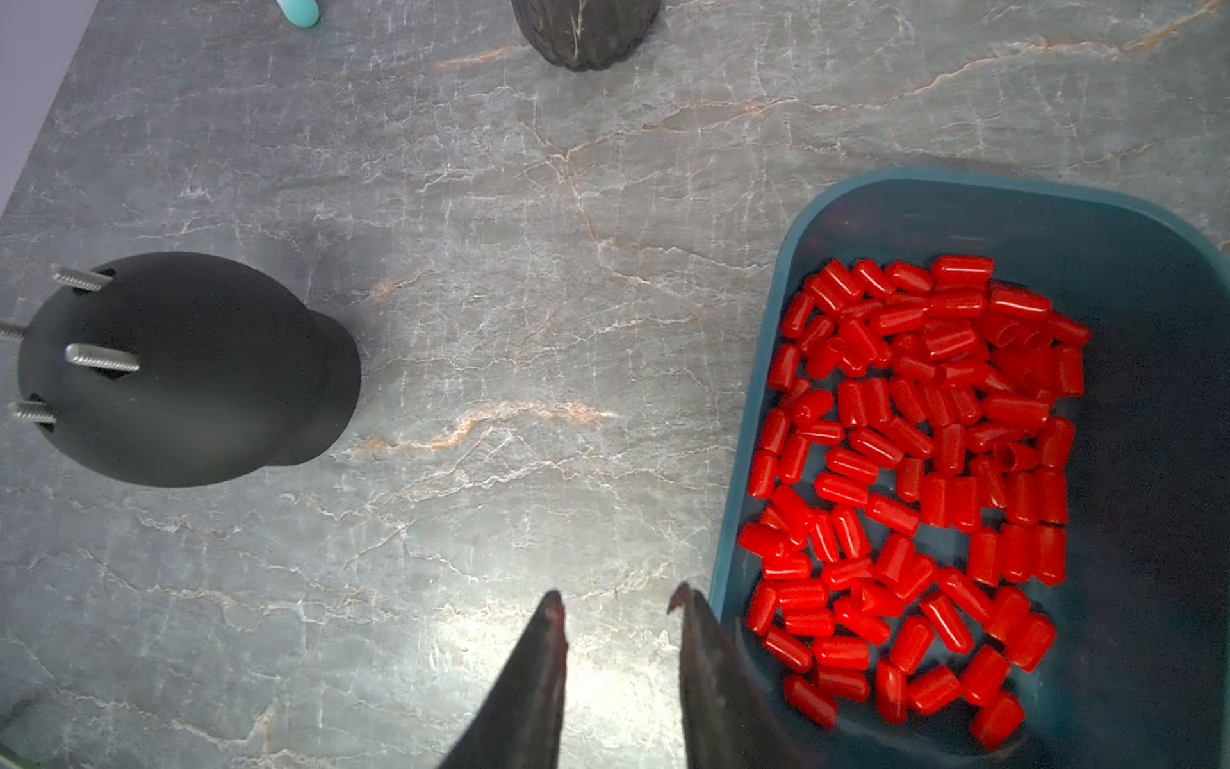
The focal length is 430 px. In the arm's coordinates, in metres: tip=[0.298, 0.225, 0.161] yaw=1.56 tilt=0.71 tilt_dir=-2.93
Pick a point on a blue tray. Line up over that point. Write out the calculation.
Blue tray: pixel (1125, 690)
Spot straight below the gripper: (669, 538)
Offset right in the picture ≈ 0.174 m
Offset up in the picture ≈ -0.043 m
Picture right, in the arm's axes = (cos(yaw), sin(yaw)) = (cos(1.56), sin(1.56)) = (0.011, 1.000)
Picture up, in the arm's axes = (-sin(yaw), cos(yaw)) = (-1.000, 0.011)
Move = offset right × picture right + offset up × picture up = 0.174 × (0.011, 1.000) + (-0.043) × (-1.000, 0.011) = (0.045, 0.174) m
Goal = tip + move = (0.298, 0.225) + (0.045, 0.174) = (0.343, 0.399) m
Length of the move = √(0.045² + 0.174²) = 0.180 m
Lined up before the move (within 0.02 m)? 0.180 ≥ 0.02, so no
